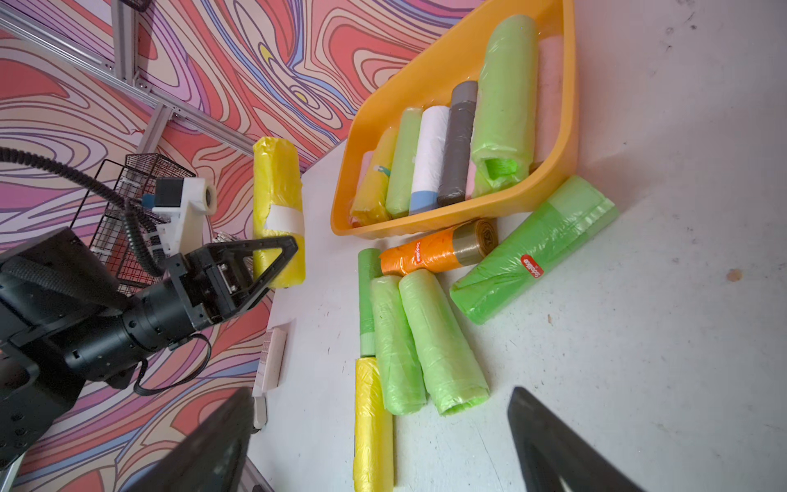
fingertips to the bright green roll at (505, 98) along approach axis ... 21 cm
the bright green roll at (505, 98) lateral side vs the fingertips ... right
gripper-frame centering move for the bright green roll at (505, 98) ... 11 cm right / 9 cm up
